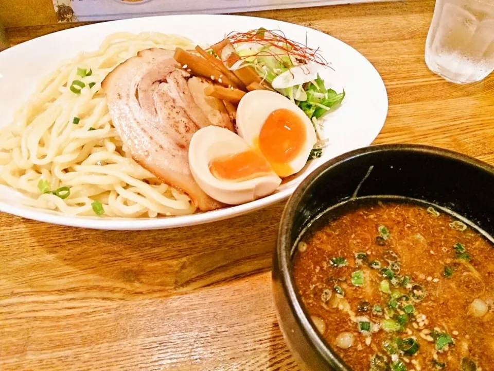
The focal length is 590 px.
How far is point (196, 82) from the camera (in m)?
0.37
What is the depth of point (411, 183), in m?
0.28
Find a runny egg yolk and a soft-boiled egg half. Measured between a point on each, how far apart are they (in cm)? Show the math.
Runny egg yolk: at (282, 138), depth ≈ 35.1 cm
Soft-boiled egg half: at (229, 167), depth ≈ 32.8 cm
Gap in the image plane ≈ 3.6 cm
Depth gap = 35.1 - 32.8 = 2.3 cm
Distance = √(gap in the image plane² + depth gap²) = √(3.6² + 2.3²) = 4.3 cm
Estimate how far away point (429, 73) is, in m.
0.44
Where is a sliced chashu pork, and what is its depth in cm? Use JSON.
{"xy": [158, 118], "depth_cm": 34.4}
